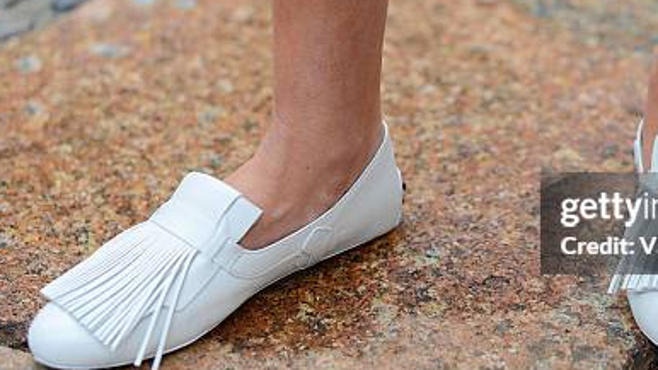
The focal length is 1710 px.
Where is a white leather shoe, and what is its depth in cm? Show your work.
Position in the image: (195, 270)
Edges: (31, 341), (399, 181)
Size in the image = √((399 − 31)² + (341 − 181)²) = 401 px
Real size ≈ 24.5 cm
Depth = focal length × real size ÷ size in the image = 1710 × 24.5 ÷ 401 = 104.5 cm
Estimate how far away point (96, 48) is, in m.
1.382
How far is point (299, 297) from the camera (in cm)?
109.9
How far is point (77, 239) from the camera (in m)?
1.147
